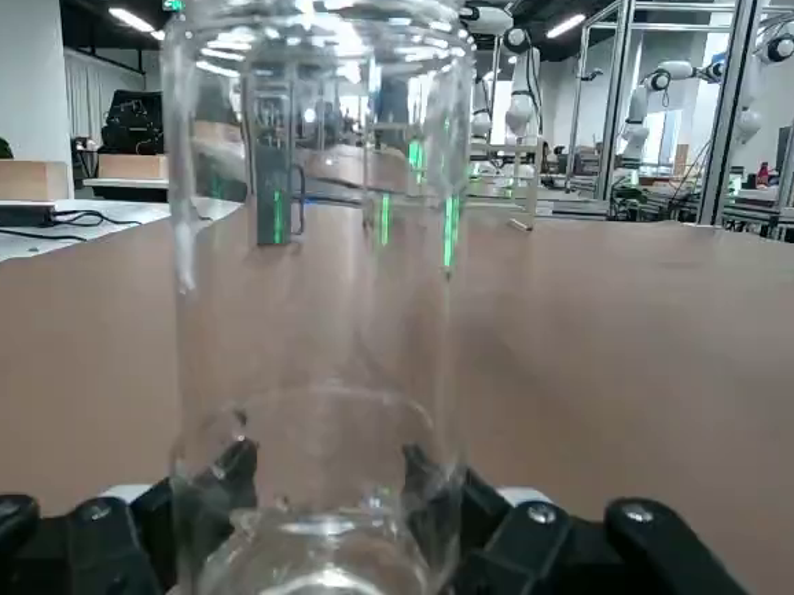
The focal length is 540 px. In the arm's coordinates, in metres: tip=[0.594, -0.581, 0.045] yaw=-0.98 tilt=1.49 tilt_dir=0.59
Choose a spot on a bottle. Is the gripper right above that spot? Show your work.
Bottle: at (315, 265)
Spot straight below the gripper: (332, 587)
Gap right in the picture ~ -0.001 m
Gap up in the picture ~ -0.057 m (measured in the arm's xy plane; from this camera angle, the point appears above the landing spot)
Picture right, in the arm's axes = (cos(yaw), sin(yaw)) = (cos(-0.98), sin(-0.98)) = (0.557, -0.830)
Picture up, in the arm's axes = (-sin(yaw), cos(yaw)) = (0.830, 0.557)
Move = gap right * picture right + gap up * picture up = -0.001 * (0.557, -0.830) + (-0.057) * (0.830, 0.557) = (-0.048, -0.031) m
New position = tip + move = (0.594, -0.581) + (-0.048, -0.031) = (0.546, -0.612) m
Length of the move = sqrt((-0.048)**2 + (-0.031)**2) = 0.057 m
Lined up (within 0.02 m)? 0.057 >= 0.02, so no
